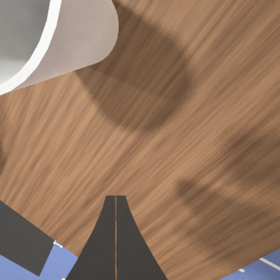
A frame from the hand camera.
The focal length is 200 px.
The cup at x=0, y=29 is on the left or the right of the end effector? Reply in plain English.
Left, judging by the image.
What is the depth gap between the gripper fingertips and the cup at x=0, y=29, along the approach direction only (inches)? Reply in plain English.
About 1.8 inches.
How far do you have to raise or lower the gripper, in its own frame, to point straight at the cup at x=0, y=29 (inches)? Reply in plain English.
You need 3.3 inches up.
